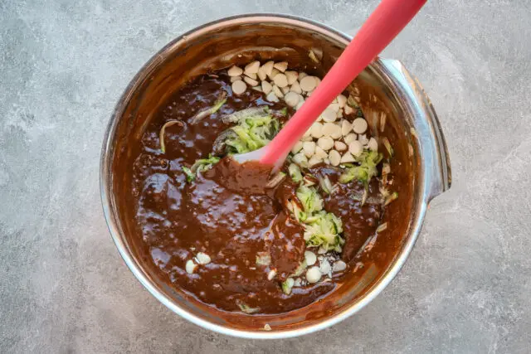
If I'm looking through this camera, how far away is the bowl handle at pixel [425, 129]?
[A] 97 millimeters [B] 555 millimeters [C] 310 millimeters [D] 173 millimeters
[B]

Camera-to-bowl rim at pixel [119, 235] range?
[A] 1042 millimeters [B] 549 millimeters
[B]

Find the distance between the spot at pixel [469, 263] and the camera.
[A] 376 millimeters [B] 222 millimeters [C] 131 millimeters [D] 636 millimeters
[D]

